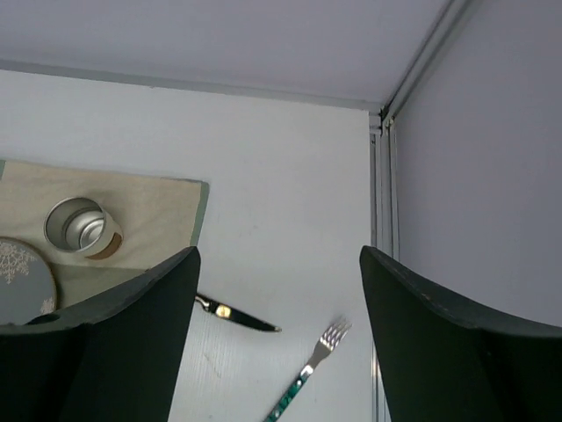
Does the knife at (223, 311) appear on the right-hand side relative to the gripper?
No
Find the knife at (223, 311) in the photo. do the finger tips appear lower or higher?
The finger tips are higher in the photo.
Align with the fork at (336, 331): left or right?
Right, judging by the image.
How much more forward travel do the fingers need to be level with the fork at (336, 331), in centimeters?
About 10.7 centimeters along the axis.
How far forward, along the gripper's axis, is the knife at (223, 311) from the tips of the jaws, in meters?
The knife at (223, 311) is 0.128 meters ahead.
